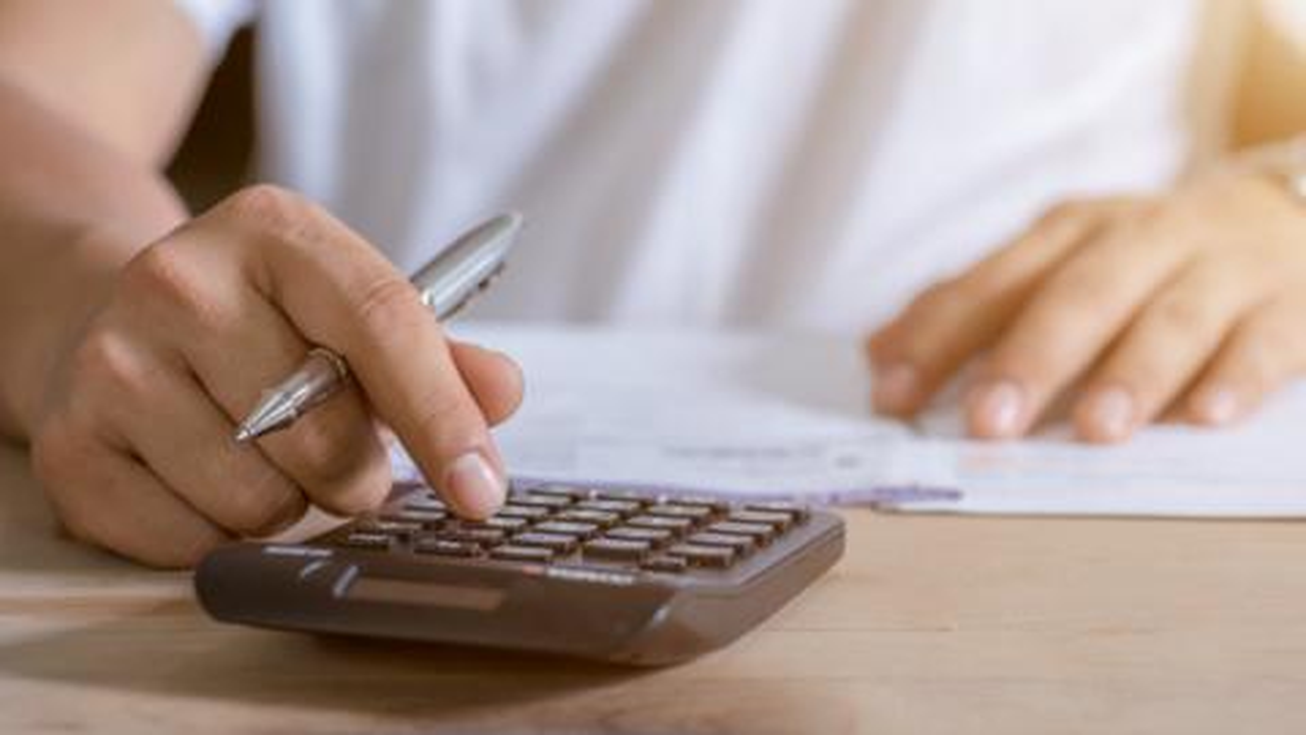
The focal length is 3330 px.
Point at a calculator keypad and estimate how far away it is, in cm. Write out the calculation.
Pixel: (580, 529)
Endpoints: (341, 529), (798, 524)
Apparent size = √((798 - 341)² + (529 - 524)²) = 457 px
True size ≈ 10.3 cm
Depth = focal length · true size / apparent size = 3330 · 10.3 / 457 = 75.1 cm
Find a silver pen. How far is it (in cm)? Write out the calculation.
Pixel: (436, 295)
Endpoints: (238, 439), (521, 224)
Apparent size = √((521 - 238)² + (439 - 224)²) = 355 px
True size ≈ 9.0 cm
Depth = focal length · true size / apparent size = 3330 · 9.0 / 355 = 84.4 cm
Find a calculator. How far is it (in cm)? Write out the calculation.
Pixel: (534, 573)
Endpoints: (197, 583), (839, 556)
Apparent size = √((839 - 197)² + (583 - 556)²) = 643 px
True size ≈ 13.8 cm
Depth = focal length · true size / apparent size = 3330 · 13.8 / 643 = 71.5 cm
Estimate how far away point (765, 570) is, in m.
0.74
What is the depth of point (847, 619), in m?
0.76
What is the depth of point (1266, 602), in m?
0.77
